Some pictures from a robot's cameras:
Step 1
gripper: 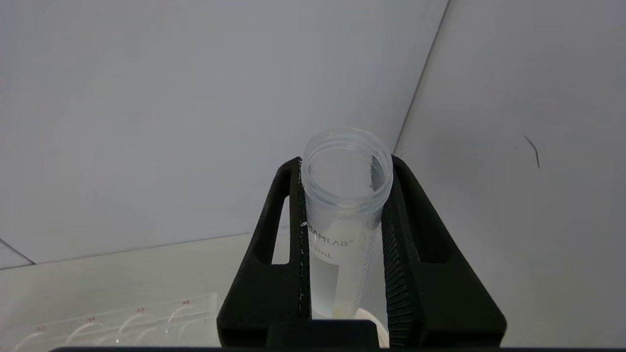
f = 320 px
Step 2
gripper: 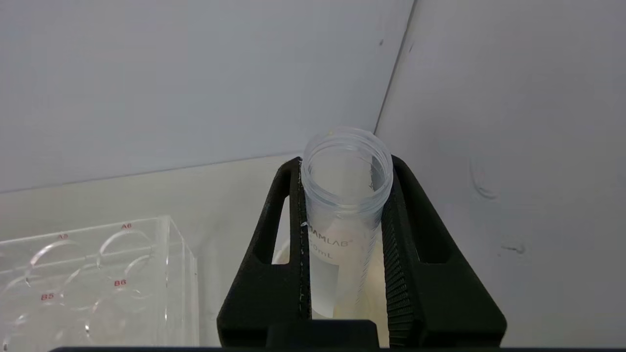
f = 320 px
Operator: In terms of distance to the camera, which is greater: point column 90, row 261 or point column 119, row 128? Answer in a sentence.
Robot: In this photo, of point column 90, row 261 and point column 119, row 128, the more distant one is point column 119, row 128.
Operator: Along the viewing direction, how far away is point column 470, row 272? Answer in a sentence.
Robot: The distance between the lens and point column 470, row 272 is 10.5 cm.
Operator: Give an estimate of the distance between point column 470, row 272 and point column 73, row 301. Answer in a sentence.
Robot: distance from point column 470, row 272 to point column 73, row 301 is roughly 25.5 cm
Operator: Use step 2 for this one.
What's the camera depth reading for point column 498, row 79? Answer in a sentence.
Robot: From the look of it, point column 498, row 79 is 17.6 cm from the camera.
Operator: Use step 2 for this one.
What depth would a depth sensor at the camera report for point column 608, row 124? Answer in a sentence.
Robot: The distance from the camera to point column 608, row 124 is 12.7 cm.
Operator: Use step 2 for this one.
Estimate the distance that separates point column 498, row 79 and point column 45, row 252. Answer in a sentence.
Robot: The distance separating point column 498, row 79 and point column 45, row 252 is roughly 30.8 cm.
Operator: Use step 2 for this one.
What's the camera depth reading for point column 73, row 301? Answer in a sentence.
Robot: Point column 73, row 301 has a depth from the camera of 22.1 cm.
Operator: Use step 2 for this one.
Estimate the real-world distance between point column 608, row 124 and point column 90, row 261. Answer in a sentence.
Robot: A straight line from point column 608, row 124 to point column 90, row 261 would be 30.4 cm long.
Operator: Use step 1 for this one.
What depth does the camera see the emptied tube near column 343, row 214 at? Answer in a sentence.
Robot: The distance between the camera and the emptied tube near column 343, row 214 comes out to 13.4 cm.
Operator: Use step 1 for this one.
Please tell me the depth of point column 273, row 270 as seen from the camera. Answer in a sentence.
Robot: From the look of it, point column 273, row 270 is 10.3 cm from the camera.
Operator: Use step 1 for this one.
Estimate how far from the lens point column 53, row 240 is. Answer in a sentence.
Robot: Measured from the camera, point column 53, row 240 is 32.7 cm away.
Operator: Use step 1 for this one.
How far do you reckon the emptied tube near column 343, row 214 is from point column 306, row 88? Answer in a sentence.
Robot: The Euclidean distance from the emptied tube near column 343, row 214 to point column 306, row 88 measures 15.1 cm.
